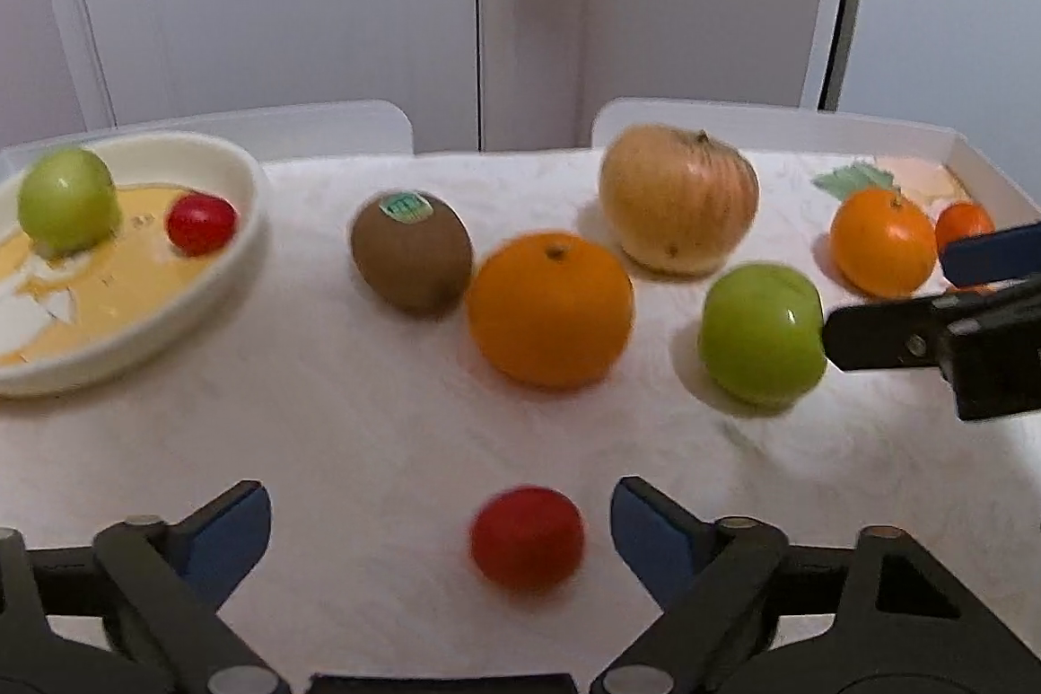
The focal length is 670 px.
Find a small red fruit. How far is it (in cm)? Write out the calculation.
Pixel: (528, 537)
Endpoints: (470, 539), (583, 539)
Size in pixels = 583 − 470 = 113 px
Actual size ≈ 3.2 cm
Depth = focal length × actual size / size in pixels = 670 × 3.2 / 113 = 19.0 cm
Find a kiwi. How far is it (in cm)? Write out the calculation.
Pixel: (413, 253)
Endpoints: (373, 291), (453, 211)
Size in pixels = √((453 − 373)² + (291 − 211)²) = 113 px
Actual size ≈ 4.7 cm
Depth = focal length × actual size / size in pixels = 670 × 4.7 / 113 = 27.9 cm
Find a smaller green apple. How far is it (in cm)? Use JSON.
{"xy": [762, 321], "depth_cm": 21.4}
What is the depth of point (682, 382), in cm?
24.9
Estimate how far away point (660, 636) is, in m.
0.069
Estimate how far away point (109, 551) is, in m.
0.086
